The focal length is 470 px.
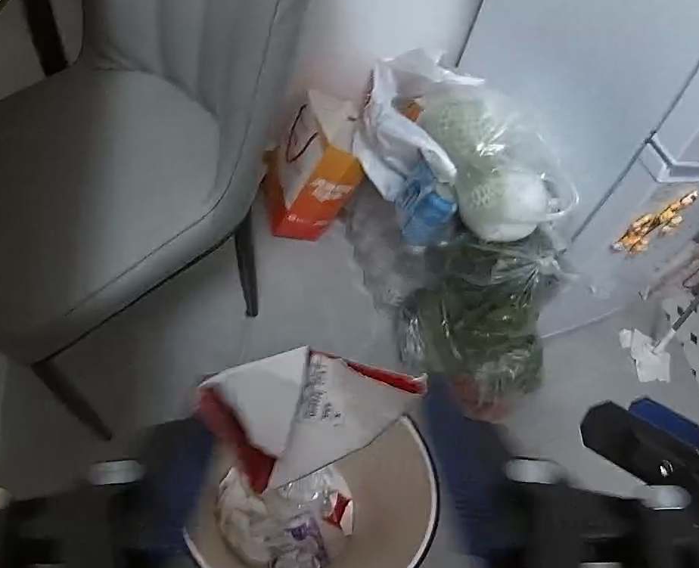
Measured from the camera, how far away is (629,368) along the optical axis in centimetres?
107.9

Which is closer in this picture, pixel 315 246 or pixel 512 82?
pixel 512 82

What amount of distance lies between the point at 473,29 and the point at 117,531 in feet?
3.36

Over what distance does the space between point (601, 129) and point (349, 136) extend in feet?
1.56

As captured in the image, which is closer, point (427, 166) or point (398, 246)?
point (427, 166)

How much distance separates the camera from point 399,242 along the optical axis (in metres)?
0.87

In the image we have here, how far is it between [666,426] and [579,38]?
0.67m

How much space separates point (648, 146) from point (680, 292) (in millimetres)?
946

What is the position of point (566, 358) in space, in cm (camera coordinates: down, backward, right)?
(18.5, -104.2, 53.3)

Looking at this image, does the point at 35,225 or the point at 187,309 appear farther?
the point at 187,309

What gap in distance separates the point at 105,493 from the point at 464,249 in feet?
2.42

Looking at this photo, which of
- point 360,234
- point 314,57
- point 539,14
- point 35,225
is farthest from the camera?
point 360,234

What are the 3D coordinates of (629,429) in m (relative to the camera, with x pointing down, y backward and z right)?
(0.050, -0.133, 0.096)

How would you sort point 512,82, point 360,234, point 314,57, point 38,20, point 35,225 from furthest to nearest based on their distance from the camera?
point 360,234 > point 314,57 > point 512,82 > point 38,20 > point 35,225

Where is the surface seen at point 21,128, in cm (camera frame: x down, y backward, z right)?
(-21.3, -50.1, -45.3)

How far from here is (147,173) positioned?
1.662ft

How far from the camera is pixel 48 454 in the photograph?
0.68 metres

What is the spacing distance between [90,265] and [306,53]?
64.5 centimetres

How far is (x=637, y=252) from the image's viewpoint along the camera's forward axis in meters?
0.74

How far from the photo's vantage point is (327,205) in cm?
95.1

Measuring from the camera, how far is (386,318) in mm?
989

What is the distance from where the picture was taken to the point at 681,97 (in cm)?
48.3

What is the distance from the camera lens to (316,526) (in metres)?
0.56
